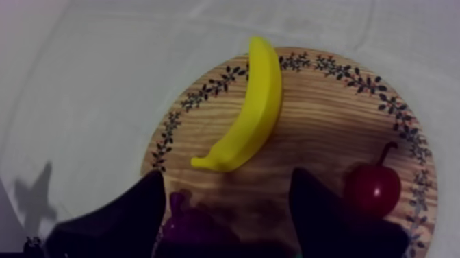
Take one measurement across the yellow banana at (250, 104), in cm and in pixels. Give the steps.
Actual span: about 12.8 cm
Opposite edges: (218, 171), (276, 53)
Span in the image = sqrt((276 - 218)^2 + (171 - 53)^2) = 131 px
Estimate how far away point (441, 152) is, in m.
0.193
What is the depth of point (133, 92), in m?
0.354
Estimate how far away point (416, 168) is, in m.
0.191
